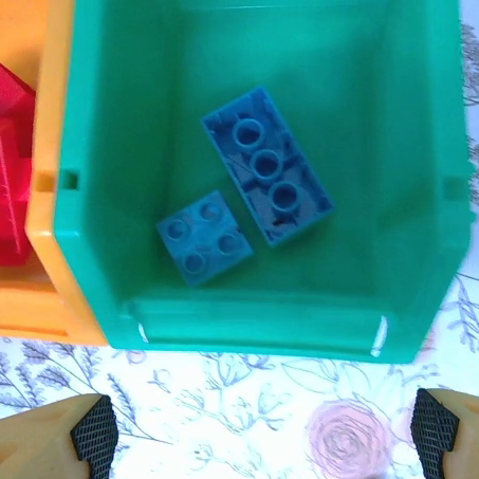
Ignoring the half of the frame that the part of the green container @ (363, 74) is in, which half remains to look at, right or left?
left
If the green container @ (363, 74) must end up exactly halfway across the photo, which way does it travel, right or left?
left
